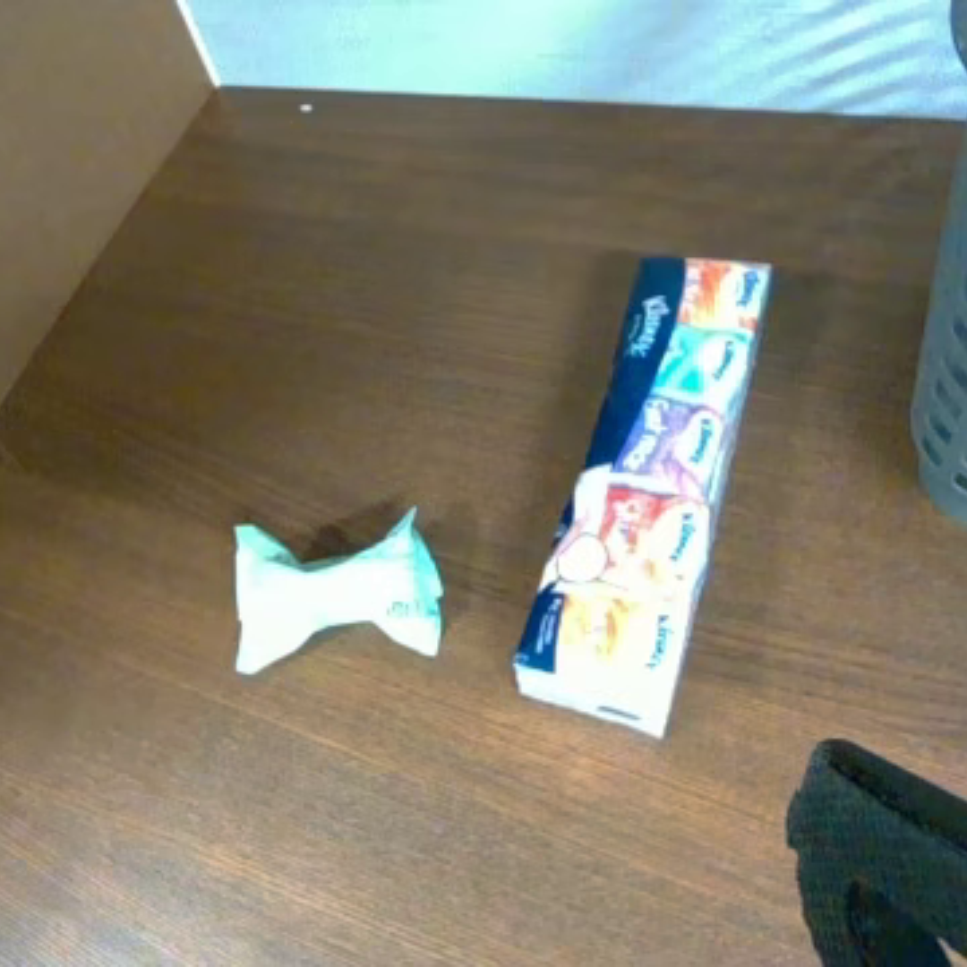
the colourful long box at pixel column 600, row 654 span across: 6.7 centimetres
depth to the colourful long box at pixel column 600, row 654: 40.6 centimetres
